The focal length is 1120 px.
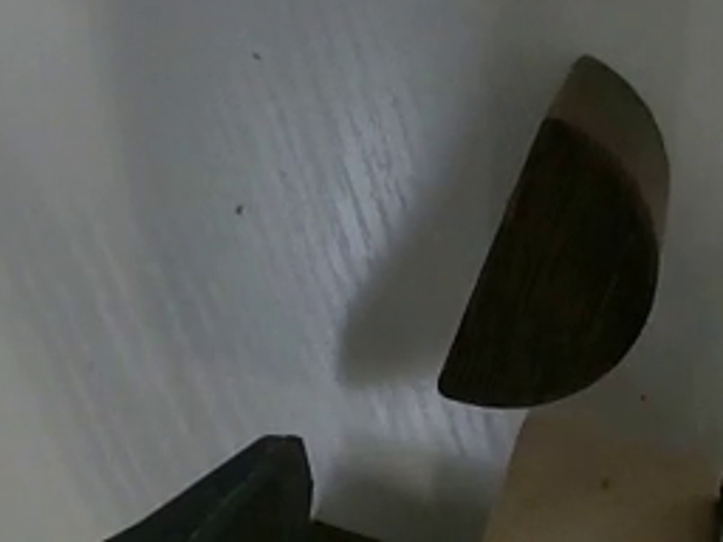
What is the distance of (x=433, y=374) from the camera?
15.7 centimetres

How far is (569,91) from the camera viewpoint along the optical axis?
0.392 ft

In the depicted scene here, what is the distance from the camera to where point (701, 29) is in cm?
12.8

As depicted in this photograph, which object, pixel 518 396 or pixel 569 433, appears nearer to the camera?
pixel 518 396

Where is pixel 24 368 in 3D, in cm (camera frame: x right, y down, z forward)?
(-5.1, 1.5, 17.8)

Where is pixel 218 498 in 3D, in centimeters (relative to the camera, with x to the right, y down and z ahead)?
(-1.5, 2.5, 12.3)

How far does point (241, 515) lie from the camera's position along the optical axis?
0.401ft

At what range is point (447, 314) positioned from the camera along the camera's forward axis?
0.153 m

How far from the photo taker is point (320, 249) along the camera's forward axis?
15.5 centimetres

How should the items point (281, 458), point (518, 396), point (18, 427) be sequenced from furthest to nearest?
point (18, 427), point (281, 458), point (518, 396)

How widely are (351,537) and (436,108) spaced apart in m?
0.068

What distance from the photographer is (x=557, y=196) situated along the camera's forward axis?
0.112 metres

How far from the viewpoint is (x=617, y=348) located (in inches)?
4.59

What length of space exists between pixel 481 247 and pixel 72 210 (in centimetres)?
5.9

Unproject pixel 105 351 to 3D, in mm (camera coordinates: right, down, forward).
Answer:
(-37, 12, 172)

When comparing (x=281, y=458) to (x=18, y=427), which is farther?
(x=18, y=427)

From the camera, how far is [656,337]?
0.145 m

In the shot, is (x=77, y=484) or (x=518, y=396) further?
(x=77, y=484)

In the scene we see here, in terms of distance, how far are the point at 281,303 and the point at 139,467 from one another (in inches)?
1.57

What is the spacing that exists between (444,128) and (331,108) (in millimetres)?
15

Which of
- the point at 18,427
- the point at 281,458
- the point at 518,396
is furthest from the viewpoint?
the point at 18,427

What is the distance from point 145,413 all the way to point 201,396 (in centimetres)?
1.0

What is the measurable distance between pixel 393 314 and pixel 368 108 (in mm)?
29
